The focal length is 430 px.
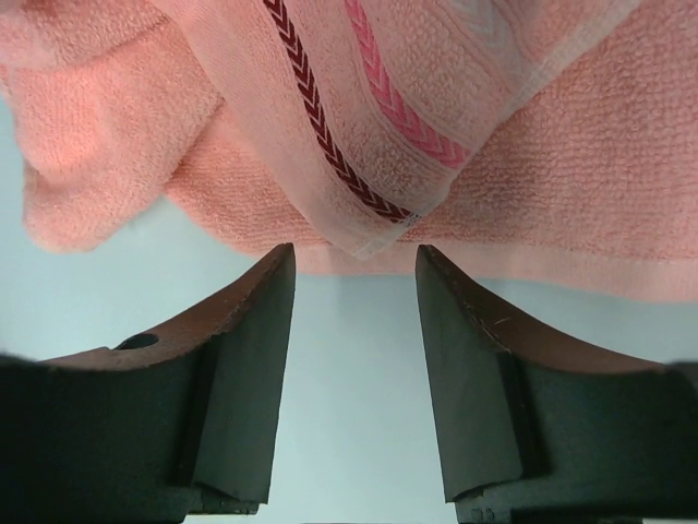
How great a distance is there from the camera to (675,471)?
0.117 ft

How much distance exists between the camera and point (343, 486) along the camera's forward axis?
209 millimetres

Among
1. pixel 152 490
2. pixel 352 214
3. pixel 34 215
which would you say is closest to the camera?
pixel 152 490

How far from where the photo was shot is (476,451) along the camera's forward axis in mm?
83

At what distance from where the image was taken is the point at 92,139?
188mm

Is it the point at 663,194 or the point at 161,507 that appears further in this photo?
the point at 663,194

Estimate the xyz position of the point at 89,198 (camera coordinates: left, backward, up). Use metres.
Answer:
(0.127, -0.193, 0.027)

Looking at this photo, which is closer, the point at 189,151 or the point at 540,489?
the point at 540,489

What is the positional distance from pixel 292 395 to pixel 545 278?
0.440ft

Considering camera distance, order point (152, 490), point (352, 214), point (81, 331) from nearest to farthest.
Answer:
point (152, 490) < point (352, 214) < point (81, 331)

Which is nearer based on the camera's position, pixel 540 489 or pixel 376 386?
pixel 540 489

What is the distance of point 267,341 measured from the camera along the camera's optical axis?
0.110 meters

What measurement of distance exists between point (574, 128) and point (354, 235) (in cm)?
8.6

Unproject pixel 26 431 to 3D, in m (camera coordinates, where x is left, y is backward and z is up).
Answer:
(0.031, -0.038, -0.017)

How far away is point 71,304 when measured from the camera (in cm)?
27.0

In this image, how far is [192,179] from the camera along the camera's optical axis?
0.671ft

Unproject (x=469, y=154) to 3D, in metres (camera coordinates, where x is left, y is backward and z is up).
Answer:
(-0.037, -0.141, 0.034)

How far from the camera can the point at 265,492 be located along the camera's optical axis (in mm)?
111

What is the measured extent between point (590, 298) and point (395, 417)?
99 millimetres

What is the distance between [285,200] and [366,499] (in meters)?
0.153

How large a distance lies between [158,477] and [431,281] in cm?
8.8

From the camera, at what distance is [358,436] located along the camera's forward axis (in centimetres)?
20.2
